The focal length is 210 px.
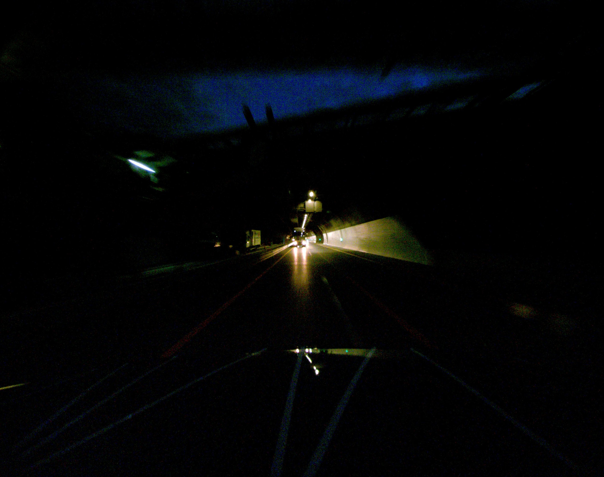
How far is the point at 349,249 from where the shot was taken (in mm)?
27086

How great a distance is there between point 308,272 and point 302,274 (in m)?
0.71

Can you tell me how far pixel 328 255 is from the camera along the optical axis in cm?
2064

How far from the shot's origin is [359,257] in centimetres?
1694

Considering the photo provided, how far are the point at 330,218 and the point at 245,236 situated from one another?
54.0 feet

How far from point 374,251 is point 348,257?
2739 mm

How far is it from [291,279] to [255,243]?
2275 cm

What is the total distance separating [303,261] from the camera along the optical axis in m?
15.4

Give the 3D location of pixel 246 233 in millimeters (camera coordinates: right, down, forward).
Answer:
(-7285, -880, 27227)

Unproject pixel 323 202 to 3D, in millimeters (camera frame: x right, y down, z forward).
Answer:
(2753, -5321, 29054)

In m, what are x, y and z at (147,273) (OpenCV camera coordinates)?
(-8.58, 1.81, 11.69)

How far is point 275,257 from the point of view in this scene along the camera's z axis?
20.3 meters

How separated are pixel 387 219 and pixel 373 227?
3599mm

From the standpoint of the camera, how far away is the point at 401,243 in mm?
13820

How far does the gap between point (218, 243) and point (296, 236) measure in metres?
26.9

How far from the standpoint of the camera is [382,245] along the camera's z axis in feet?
56.0

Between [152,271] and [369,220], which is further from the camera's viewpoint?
[369,220]

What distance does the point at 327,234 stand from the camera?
53417 millimetres

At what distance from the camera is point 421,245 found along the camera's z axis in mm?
11390
